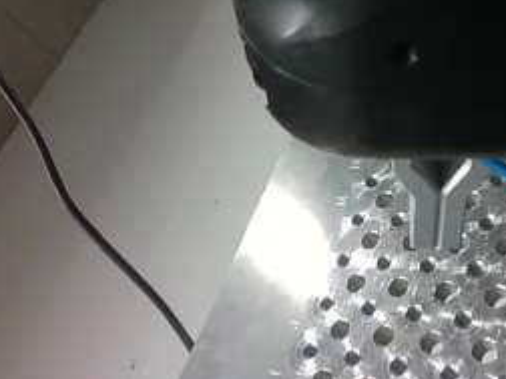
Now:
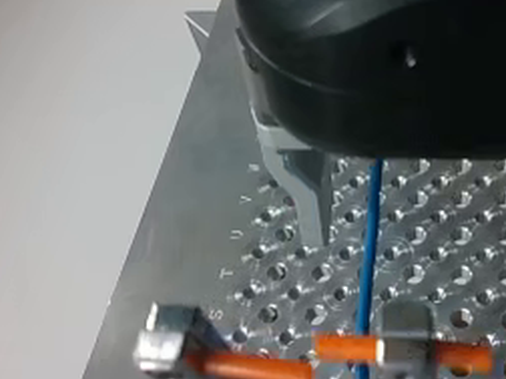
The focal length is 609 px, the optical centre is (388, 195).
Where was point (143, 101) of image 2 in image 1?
out of view
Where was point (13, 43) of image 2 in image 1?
out of view
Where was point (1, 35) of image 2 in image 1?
out of view
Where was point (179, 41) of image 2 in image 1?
out of view
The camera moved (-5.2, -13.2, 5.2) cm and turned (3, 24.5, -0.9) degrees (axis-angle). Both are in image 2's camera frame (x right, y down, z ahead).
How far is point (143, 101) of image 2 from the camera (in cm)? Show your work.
Same point in image 1: out of view, so can't triangulate
Depth ≈ 36.8 cm
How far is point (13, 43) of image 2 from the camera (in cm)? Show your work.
Same point in image 1: out of view, so can't triangulate
Depth ≈ 42.2 cm
